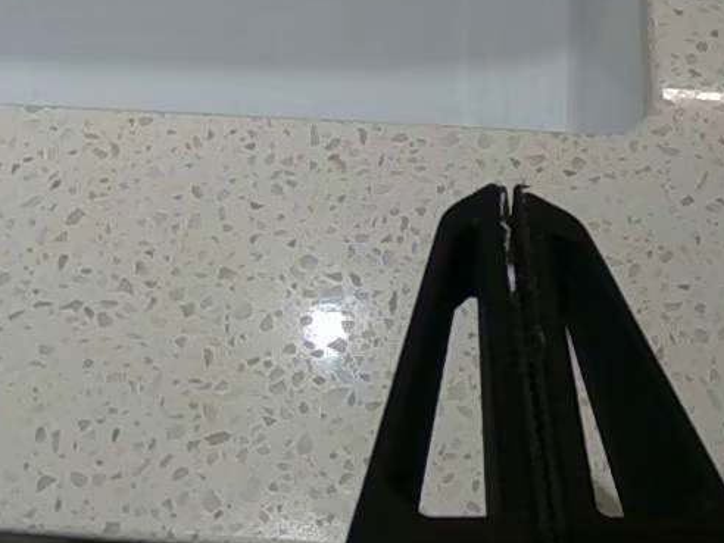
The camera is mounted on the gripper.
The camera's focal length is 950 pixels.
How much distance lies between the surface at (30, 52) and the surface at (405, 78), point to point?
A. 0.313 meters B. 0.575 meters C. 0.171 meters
C. 0.171 meters
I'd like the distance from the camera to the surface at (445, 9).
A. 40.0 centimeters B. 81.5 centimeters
A. 40.0 centimeters
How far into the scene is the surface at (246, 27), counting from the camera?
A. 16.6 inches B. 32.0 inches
A. 16.6 inches
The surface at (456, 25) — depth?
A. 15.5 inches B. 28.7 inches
A. 15.5 inches
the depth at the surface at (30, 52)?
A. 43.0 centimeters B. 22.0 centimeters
A. 43.0 centimeters
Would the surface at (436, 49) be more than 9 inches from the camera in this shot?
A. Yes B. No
A. Yes
